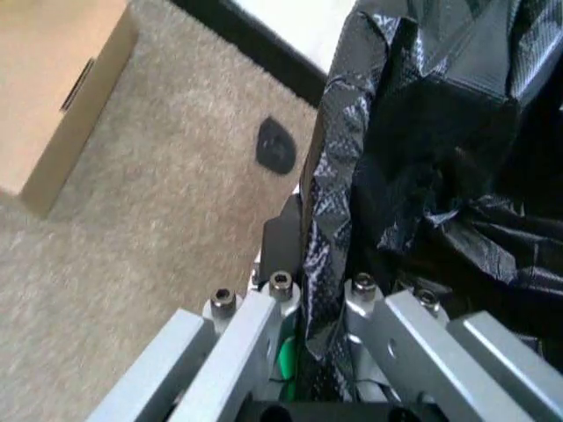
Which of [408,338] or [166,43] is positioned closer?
[408,338]

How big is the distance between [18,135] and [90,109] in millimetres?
69

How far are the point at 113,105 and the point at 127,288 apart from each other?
0.16 m

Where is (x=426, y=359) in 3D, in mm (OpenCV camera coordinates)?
(35, 26, 67)

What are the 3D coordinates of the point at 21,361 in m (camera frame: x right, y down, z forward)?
(-0.219, 0.095, 0.239)

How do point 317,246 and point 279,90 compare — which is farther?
point 279,90

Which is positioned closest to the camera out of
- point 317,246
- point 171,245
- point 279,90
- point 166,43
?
point 317,246

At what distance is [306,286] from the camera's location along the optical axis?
0.311 feet

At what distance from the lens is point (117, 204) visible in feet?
0.99

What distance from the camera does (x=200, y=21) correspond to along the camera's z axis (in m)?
0.39

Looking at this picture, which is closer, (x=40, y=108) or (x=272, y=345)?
(x=272, y=345)

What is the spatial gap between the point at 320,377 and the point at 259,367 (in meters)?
0.02

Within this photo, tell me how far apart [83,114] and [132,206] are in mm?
81

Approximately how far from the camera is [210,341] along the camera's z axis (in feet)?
0.27

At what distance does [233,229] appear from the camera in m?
0.35

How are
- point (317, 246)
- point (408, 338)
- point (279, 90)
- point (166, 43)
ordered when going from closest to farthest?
1. point (408, 338)
2. point (317, 246)
3. point (166, 43)
4. point (279, 90)

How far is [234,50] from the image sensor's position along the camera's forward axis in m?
0.41

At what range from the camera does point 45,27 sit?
0.850 ft

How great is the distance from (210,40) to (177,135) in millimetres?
125

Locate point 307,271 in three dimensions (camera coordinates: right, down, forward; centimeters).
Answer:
(0.9, 1.5, 9.5)

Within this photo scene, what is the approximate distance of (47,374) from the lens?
0.24 meters

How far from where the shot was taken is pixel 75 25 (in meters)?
0.27

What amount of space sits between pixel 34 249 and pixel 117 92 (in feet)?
0.50
